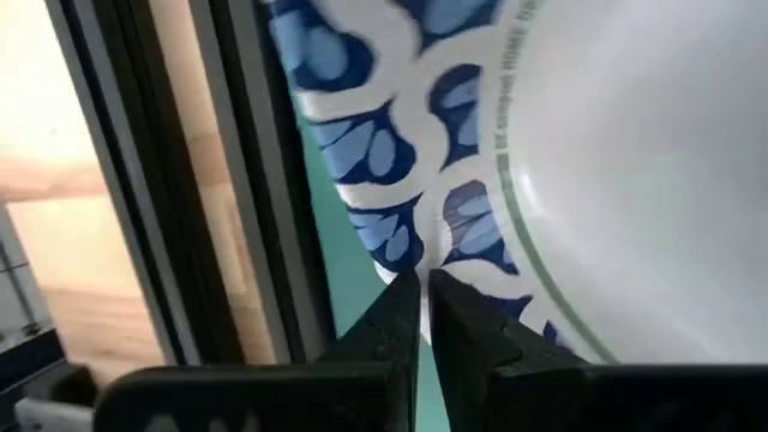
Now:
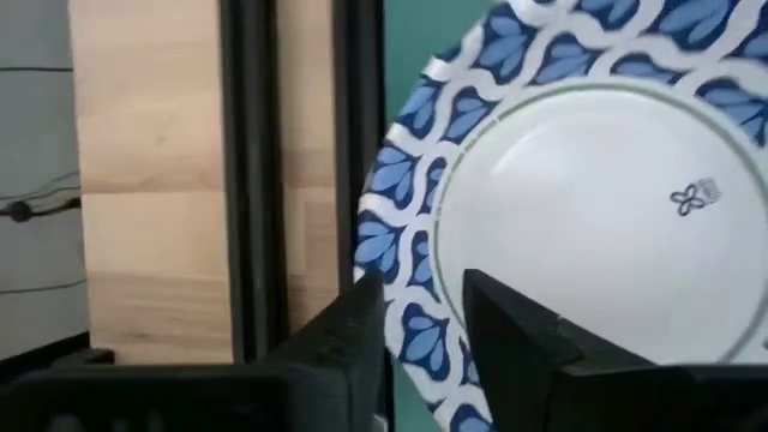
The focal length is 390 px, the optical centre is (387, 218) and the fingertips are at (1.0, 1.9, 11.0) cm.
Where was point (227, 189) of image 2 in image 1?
[110, 190]
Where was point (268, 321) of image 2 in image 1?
[196, 341]
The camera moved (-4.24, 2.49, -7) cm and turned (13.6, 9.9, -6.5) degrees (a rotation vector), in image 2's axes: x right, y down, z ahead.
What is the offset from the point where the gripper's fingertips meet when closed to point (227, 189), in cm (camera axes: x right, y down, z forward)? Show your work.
Match in image 1: (110, 190)
Lens distortion: small
With the camera's turn undone = (110, 190) rotated by (-13.6, -9.9, 6.5) degrees = (-7, 245)
Parallax in x = -7 - 227 = -234 px
Pixels from centre = -7 - 387 = -394 px
Depth = (focal length * move right - pixels from centre * move ahead) / parallax = (390 * (-4.24) - (-394) * (-7)) / (-234) = (-1653.6 - 2758) / (-234) = -4411.6 / (-234) = 18.9 cm
Right of the camera = (x - centre x) * depth / focal length = (227 - 387) * 18.9 / 390 = -7.8 cm
Down from the camera = (y - centre y) * depth / focal length = (189 - 218) * 18.9 / 390 = -1.4 cm
Offset = (right, down, depth) - fingertips = (-7.8, -1.4, 18.9) - (1.0, 1.9, 11.0) = (-8.8, -3.3, 7.9) cm
Would closing now pinch that exact spot? no
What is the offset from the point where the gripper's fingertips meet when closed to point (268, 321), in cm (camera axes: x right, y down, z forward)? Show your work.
Match in image 1: (196, 341)
Lens distortion: small
With the camera's turn undone = (196, 341) rotated by (-13.6, -9.9, 6.5) degrees = (52, 443)
Parallax in x = 52 - 268 = -216 px
Pixels from centre = 52 - 387 = -335 px
Depth = (focal length * move right - pixels from centre * move ahead) / parallax = (390 * (-4.24) - (-335) * (-7)) / (-216) = (-1653.6 - 2345) / (-216) = -3998.6 / (-216) = 18.5 cm
Right of the camera = (x - centre x) * depth / focal length = (268 - 387) * 18.5 / 390 = -5.6 cm
Down from the camera = (y - centre y) * depth / focal length = (321 - 218) * 18.5 / 390 = 4.9 cm
Offset = (right, down, depth) - fingertips = (-5.6, 4.9, 18.5) - (1.0, 1.9, 11.0) = (-6.6, 3.0, 7.5) cm
Would closing now pinch that exact spot? no
